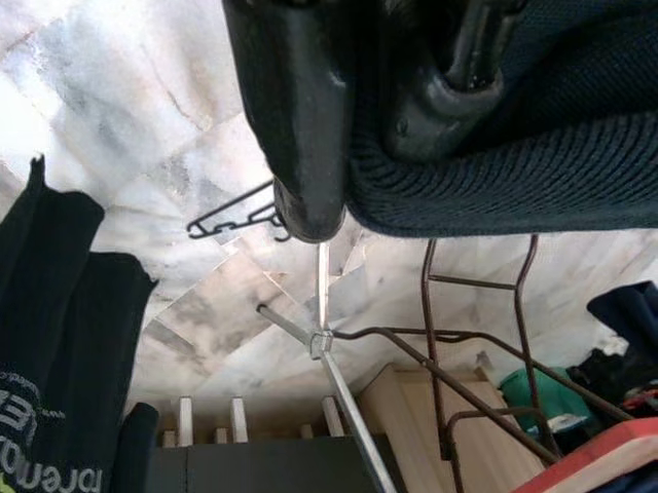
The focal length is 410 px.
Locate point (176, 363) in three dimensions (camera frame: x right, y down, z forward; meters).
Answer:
(-0.480, 0.339, 1.270)

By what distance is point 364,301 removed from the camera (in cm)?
131.0

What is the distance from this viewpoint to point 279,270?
1.108m

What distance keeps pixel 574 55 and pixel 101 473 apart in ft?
2.205

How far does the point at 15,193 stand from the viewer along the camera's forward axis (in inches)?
30.52

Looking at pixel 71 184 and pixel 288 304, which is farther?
pixel 288 304

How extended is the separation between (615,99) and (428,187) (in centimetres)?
3.7

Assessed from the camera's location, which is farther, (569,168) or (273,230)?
(273,230)

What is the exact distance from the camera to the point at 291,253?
1.079m

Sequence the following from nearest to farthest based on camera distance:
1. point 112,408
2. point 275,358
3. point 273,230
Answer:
point 112,408
point 273,230
point 275,358

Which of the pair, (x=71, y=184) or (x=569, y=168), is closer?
(x=569, y=168)

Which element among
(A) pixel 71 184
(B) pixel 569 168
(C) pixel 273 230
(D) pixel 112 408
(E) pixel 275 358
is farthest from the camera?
(E) pixel 275 358

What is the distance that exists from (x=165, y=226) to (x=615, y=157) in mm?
949

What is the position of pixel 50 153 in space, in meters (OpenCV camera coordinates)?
(-0.515, -0.189, 0.742)

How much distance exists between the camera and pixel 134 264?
81.0 cm

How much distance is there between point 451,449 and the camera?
36.16 inches

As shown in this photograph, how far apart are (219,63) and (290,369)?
1071 millimetres

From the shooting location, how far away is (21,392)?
18.25 inches

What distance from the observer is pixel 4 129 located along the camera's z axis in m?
0.698

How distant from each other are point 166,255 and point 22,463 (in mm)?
579

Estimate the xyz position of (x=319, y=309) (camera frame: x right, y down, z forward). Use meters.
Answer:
(-0.022, 0.121, 0.900)

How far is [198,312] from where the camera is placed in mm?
1138
